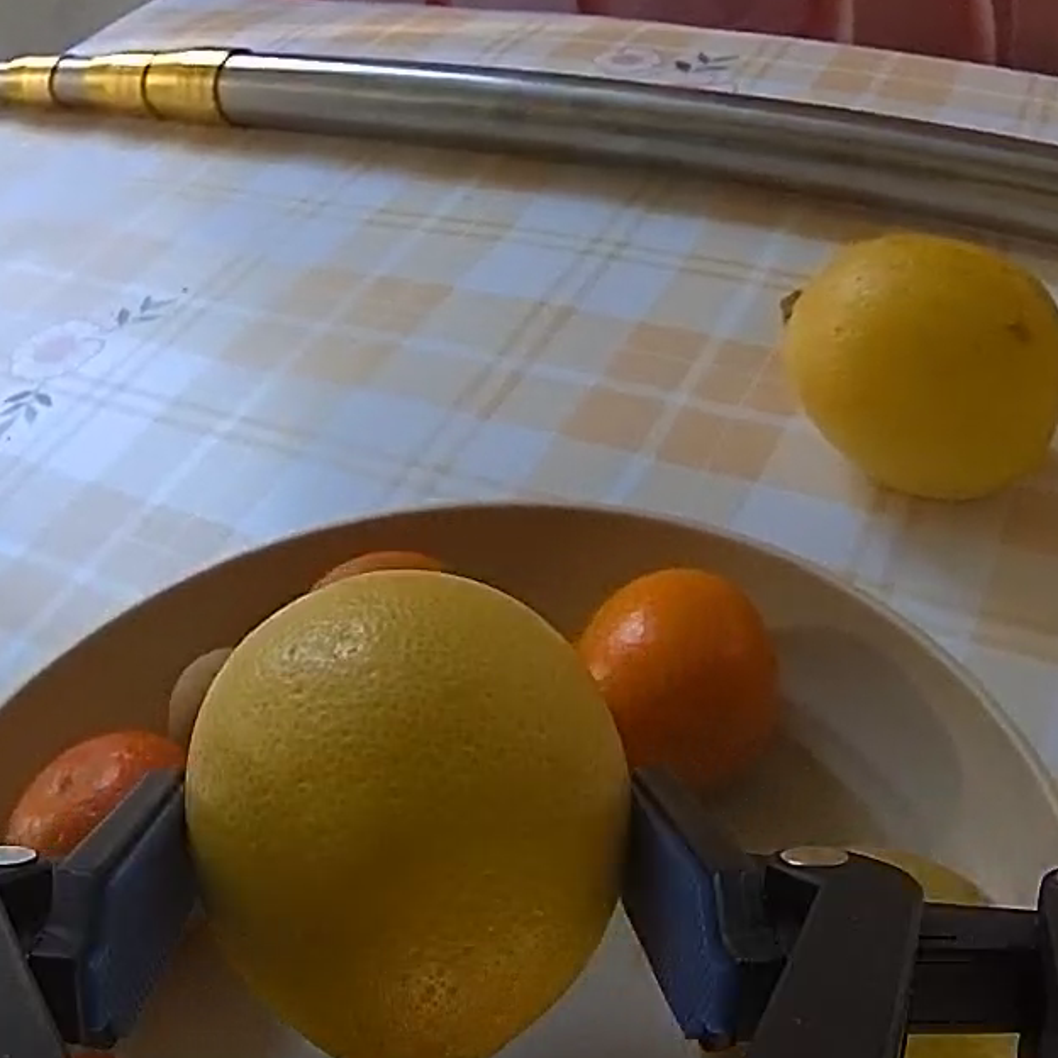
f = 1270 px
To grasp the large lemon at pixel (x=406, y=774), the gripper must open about 4.6 cm.
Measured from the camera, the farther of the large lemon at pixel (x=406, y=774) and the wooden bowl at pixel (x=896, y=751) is the wooden bowl.
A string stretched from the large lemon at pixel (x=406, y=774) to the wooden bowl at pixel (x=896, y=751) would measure 11.7 cm.
